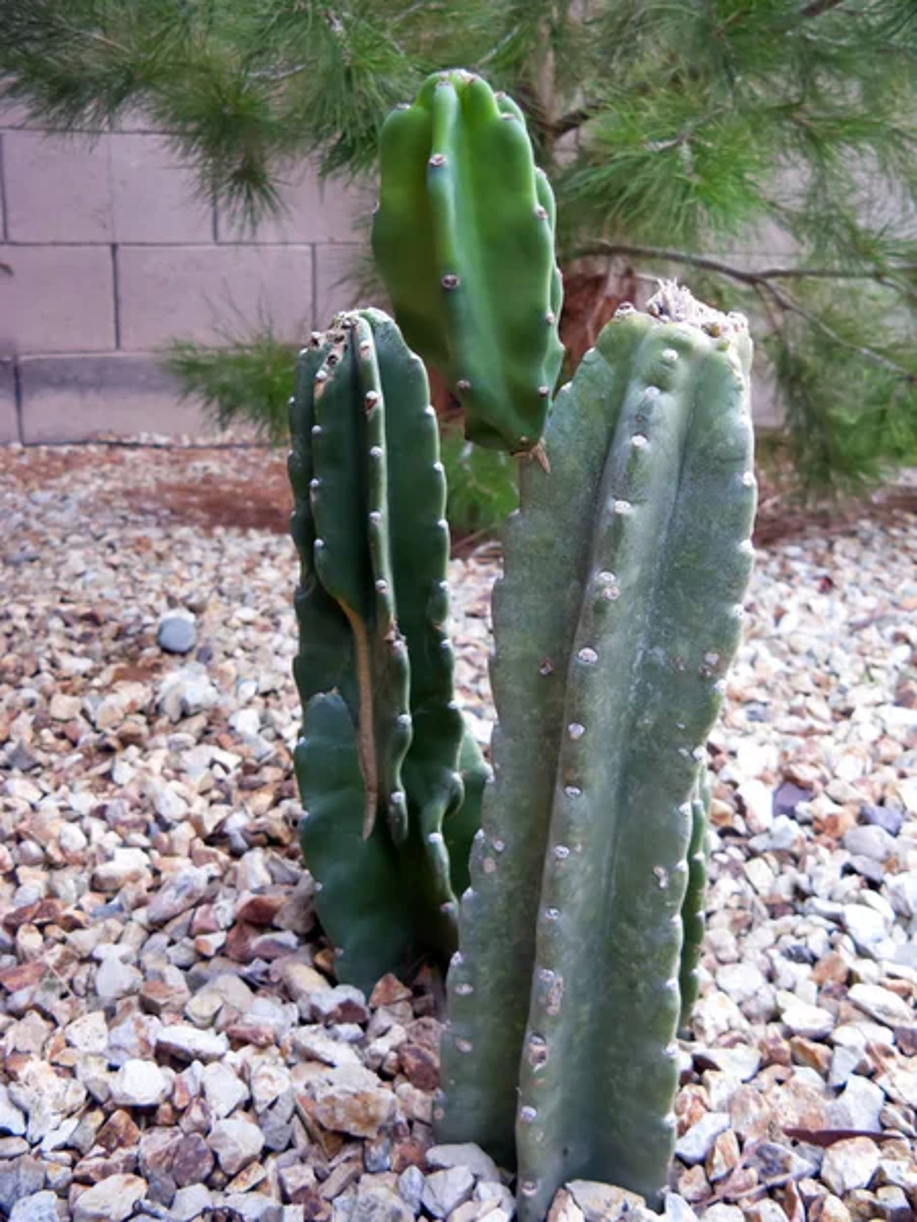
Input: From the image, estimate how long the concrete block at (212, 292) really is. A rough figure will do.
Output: about 39 cm
